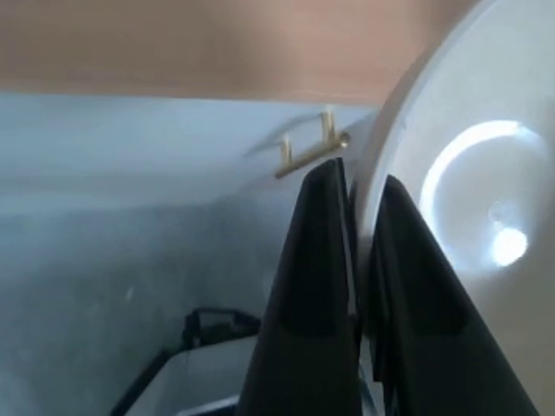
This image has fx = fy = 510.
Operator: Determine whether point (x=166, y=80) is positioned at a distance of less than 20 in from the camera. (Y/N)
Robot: Y
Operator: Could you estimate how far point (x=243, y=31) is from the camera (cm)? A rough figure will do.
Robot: 29 cm
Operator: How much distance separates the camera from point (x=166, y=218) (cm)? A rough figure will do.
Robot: 103 cm
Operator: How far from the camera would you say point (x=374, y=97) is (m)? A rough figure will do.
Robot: 0.32 m
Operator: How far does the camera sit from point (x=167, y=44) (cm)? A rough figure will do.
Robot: 27 cm
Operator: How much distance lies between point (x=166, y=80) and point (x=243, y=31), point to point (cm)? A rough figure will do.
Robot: 5 cm
